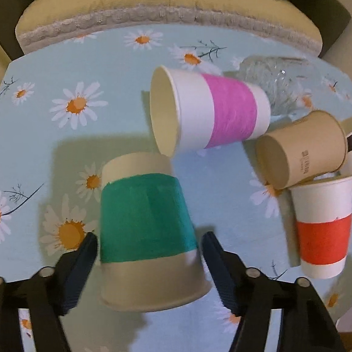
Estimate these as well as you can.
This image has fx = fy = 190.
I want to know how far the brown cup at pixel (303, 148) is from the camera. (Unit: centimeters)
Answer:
About 12.9 cm from the camera.
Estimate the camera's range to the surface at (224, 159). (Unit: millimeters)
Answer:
Close to 175 mm.
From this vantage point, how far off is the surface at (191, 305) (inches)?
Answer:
Approximately 5.5 in.
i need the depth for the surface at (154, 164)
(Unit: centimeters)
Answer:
11.3 cm from the camera.
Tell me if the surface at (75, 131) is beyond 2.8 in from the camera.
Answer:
Yes
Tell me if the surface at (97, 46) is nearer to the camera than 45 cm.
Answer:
Yes
